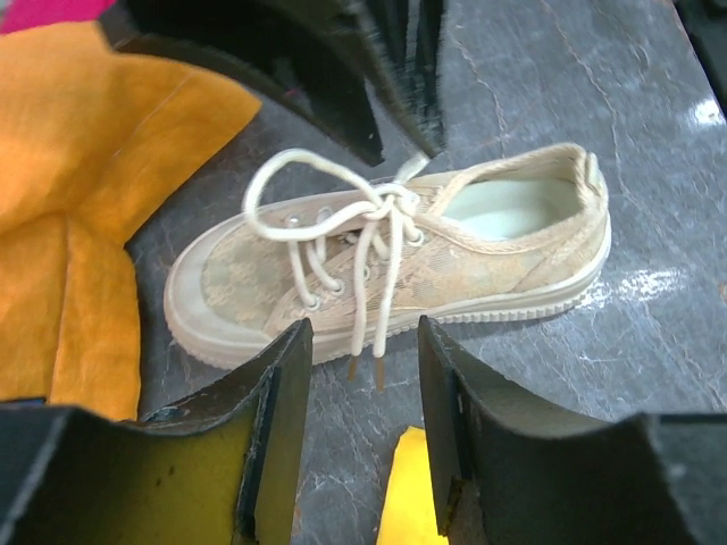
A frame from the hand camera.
**In this picture, how far from the camera is the knot at pixel (386,204)?**
20.1 cm

**Would the surface at (63,380) be more than 9.3 cm from the camera in this shot?**
Yes

**How much distance separates the camera from the surface at (456,298)?**
21.5 cm

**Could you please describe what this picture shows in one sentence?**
A worn beige canvas shoe with white laces lies on a dark grey, veined surface between black gripper fingers, with orange fabric to the left and something yellow near the bottom.

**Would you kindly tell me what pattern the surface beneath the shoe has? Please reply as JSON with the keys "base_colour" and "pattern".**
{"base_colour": "dark grey", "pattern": "marble-like, with thin lighter veins"}

